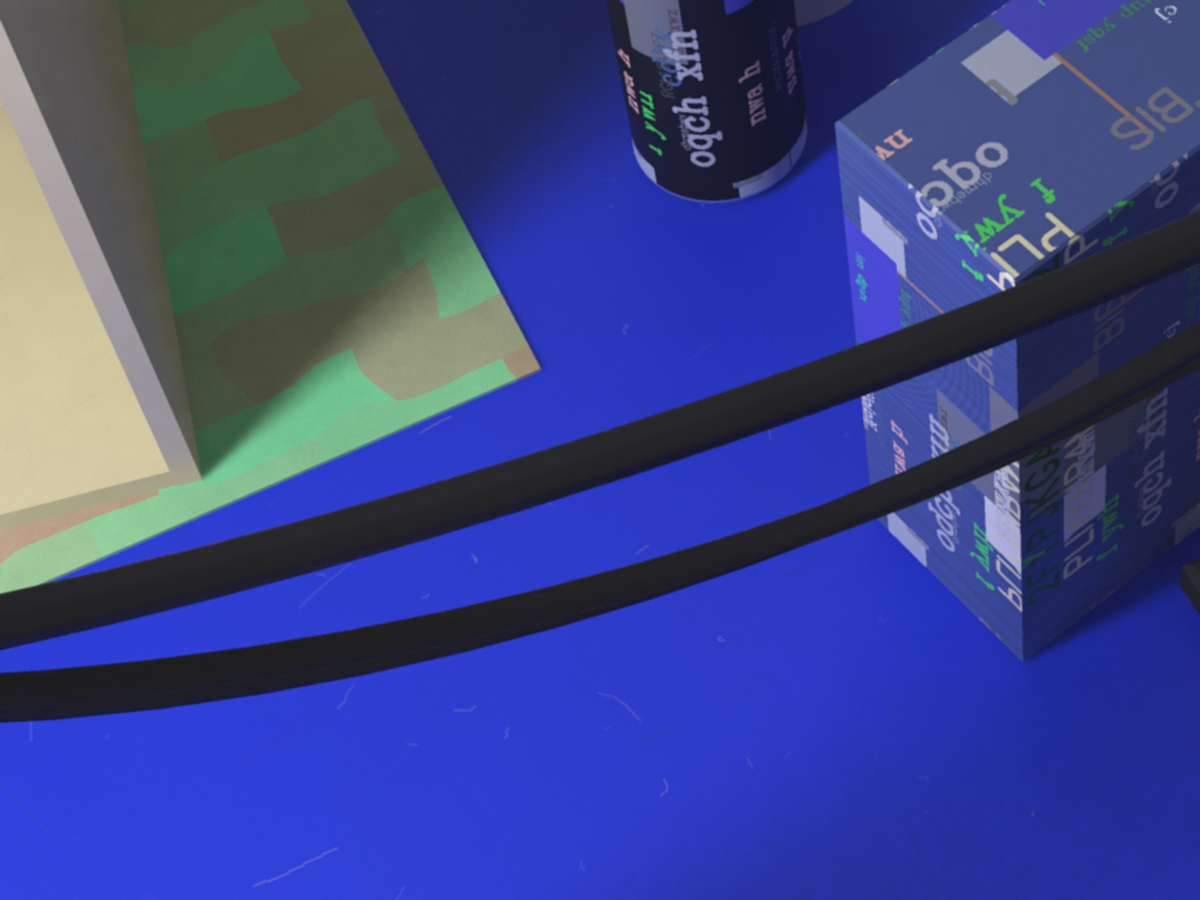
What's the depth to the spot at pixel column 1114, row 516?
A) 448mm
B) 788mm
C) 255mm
B) 788mm
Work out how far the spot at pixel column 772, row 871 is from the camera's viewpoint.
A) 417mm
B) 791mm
B) 791mm
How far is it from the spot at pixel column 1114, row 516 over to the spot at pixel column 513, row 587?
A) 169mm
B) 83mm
A) 169mm
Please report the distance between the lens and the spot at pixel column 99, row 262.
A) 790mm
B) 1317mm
A) 790mm
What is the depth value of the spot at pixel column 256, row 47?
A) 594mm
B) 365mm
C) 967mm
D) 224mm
C) 967mm
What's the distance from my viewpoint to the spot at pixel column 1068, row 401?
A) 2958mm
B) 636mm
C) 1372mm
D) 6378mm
B) 636mm
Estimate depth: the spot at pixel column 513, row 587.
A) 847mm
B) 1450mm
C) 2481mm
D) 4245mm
A) 847mm
